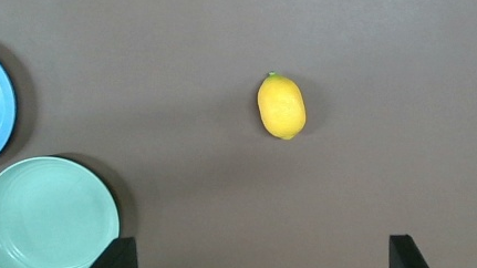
To be level with the lemon @ (281,105), the gripper must still advance 0.38 metres.
